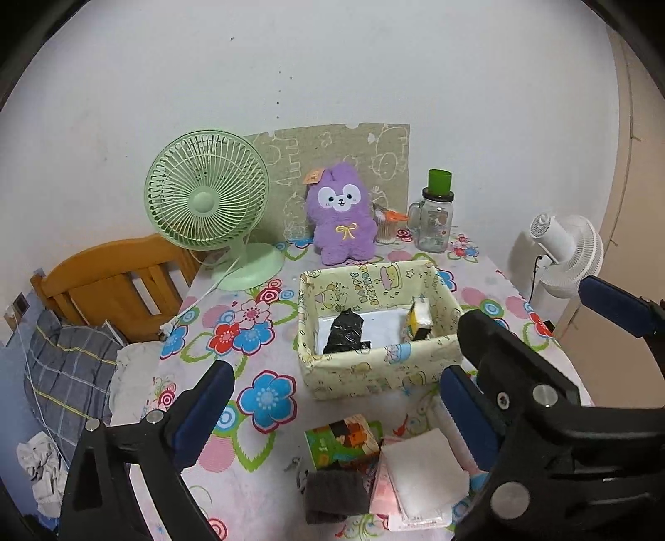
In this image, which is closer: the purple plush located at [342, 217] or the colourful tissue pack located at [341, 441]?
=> colourful tissue pack
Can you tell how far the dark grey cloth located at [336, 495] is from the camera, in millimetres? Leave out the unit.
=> 180
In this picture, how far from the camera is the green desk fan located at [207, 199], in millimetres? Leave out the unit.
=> 342
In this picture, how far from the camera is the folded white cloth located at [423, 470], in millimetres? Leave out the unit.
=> 199
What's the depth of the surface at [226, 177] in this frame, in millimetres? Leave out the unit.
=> 338
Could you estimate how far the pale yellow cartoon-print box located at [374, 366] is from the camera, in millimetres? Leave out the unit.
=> 259
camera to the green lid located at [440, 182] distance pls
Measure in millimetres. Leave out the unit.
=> 473
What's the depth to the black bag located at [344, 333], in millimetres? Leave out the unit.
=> 362
